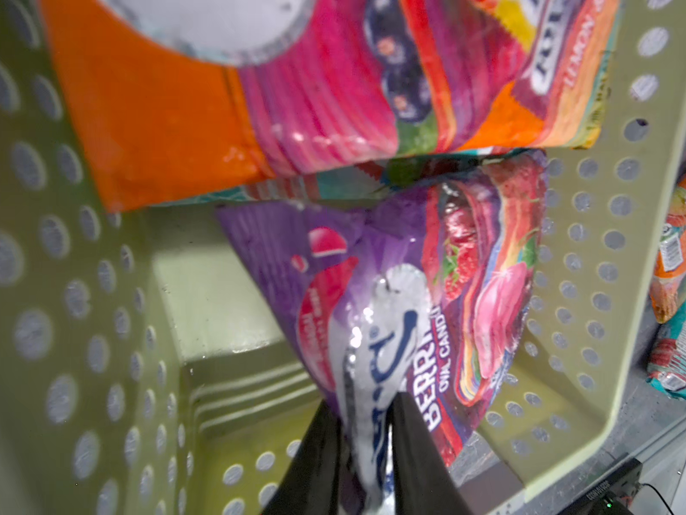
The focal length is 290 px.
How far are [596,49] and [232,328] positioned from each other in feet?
0.564

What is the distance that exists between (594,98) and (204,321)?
172 mm

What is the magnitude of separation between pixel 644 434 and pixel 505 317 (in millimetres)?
505

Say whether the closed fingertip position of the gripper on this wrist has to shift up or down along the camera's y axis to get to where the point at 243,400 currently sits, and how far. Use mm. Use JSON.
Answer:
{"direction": "down", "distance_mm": 22}

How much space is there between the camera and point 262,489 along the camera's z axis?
0.449 ft

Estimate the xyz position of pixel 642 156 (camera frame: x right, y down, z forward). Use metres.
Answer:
(0.129, -0.041, 0.114)

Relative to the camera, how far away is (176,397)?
4.85 inches

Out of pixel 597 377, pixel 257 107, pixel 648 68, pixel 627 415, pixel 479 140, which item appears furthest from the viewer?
pixel 627 415

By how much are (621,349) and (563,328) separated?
2.7cm

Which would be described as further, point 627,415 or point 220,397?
point 627,415

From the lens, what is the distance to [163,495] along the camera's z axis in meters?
0.098

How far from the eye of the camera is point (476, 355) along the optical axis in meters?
0.123

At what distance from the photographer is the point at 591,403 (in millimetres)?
149

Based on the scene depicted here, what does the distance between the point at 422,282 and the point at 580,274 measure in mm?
123

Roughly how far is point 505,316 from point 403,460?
8.5cm

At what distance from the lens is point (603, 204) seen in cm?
13.0

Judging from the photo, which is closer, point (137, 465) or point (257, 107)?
point (257, 107)

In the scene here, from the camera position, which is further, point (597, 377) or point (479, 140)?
point (597, 377)

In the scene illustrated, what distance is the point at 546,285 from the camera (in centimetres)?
16.3

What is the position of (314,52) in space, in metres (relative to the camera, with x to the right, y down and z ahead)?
(-0.005, -0.035, 0.052)

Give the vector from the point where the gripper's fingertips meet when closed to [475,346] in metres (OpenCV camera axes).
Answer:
(0.051, -0.012, 0.025)

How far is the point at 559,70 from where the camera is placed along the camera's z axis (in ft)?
0.252

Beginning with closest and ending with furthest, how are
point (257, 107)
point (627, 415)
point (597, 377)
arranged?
point (257, 107) < point (597, 377) < point (627, 415)

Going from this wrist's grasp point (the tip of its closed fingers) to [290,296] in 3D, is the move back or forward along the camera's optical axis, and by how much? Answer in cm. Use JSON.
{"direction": "back", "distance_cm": 2.5}

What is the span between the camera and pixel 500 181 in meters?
0.103

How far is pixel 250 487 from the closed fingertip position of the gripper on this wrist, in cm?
8.2

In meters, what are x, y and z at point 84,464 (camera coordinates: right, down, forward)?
(-0.053, 0.040, 0.064)
